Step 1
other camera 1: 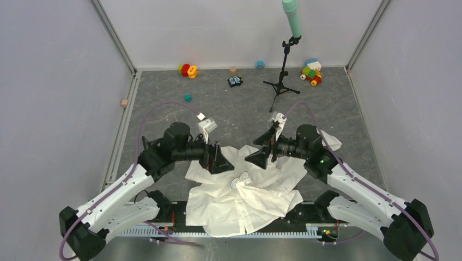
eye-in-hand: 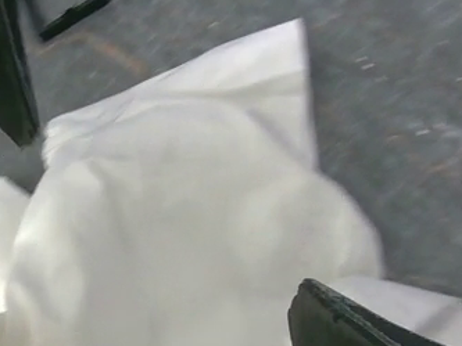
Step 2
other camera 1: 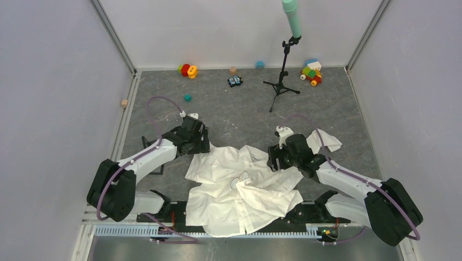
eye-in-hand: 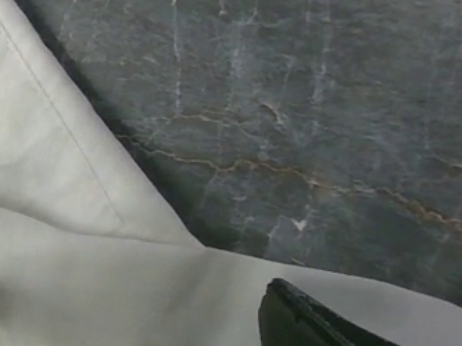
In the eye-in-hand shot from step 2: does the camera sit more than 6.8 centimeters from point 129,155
Yes.

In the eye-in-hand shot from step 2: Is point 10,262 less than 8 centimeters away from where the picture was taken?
No.

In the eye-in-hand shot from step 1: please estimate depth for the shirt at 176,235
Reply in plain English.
From the lens, the shirt at 176,235 is about 31.1 centimeters away.

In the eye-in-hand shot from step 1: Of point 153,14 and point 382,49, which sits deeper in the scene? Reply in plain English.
Ranking point 153,14 and point 382,49 by depth, the farther comes out as point 153,14.

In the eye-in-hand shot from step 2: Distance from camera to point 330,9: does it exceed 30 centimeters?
No.

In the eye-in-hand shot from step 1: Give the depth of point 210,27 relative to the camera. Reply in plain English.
The camera sees point 210,27 at a depth of 46.4 centimeters.

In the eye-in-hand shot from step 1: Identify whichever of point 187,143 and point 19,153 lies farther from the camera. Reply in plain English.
Of point 187,143 and point 19,153, the camera is farther from point 19,153.

